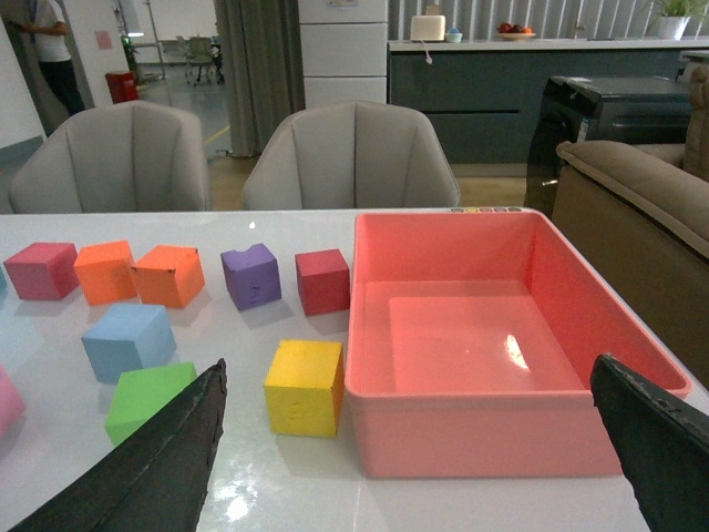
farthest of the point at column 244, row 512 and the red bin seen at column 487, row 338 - the red bin seen at column 487, row 338
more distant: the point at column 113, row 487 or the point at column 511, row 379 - the point at column 511, row 379
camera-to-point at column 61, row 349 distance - 52.0 cm
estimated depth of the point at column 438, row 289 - 61.4 cm
